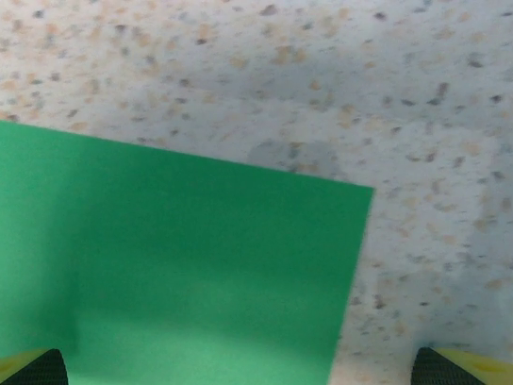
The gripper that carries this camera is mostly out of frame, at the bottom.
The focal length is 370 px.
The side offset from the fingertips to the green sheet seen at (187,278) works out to 14mm to the left.
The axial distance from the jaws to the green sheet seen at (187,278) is 13mm.
